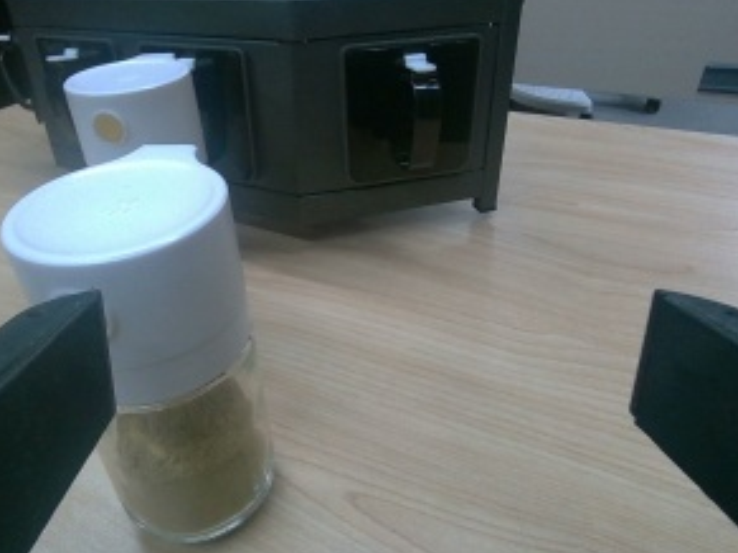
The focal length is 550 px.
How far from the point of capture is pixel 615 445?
0.804 feet

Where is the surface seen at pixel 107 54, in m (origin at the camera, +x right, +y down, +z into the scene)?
(-0.183, -0.155, 0.369)

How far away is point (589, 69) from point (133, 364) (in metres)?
1.693

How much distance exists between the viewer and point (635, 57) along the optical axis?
1.518m

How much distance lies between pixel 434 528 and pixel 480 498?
0.91 inches

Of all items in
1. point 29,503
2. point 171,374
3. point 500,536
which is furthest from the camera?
point 500,536

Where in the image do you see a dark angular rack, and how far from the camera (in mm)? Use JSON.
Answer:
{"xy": [295, 82], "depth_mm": 313}

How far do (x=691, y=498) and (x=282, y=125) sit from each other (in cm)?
27.2

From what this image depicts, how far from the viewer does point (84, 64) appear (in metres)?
0.373

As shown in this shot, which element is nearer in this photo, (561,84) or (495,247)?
(495,247)

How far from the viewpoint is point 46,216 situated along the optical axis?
141 mm

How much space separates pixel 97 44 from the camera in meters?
0.370

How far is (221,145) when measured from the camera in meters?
0.356

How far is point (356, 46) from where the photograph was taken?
1.026 ft

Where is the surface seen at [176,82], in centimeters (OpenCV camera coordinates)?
(-9.1, -9.2, 25.3)

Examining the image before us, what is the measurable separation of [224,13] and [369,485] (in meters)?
0.268

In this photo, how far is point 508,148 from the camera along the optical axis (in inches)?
20.59

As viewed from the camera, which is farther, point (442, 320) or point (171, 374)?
point (442, 320)
